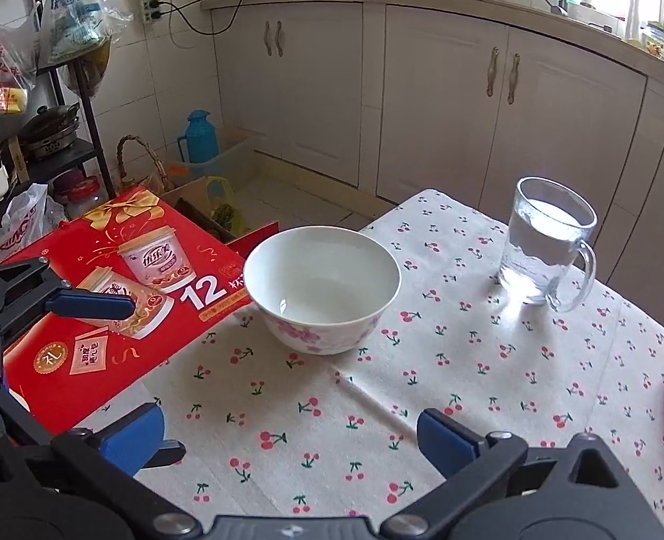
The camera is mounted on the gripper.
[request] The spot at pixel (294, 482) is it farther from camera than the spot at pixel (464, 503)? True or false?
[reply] True.
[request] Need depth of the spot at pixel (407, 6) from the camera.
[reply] 92.9cm.
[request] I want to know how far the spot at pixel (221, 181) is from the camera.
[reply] 127.9cm.
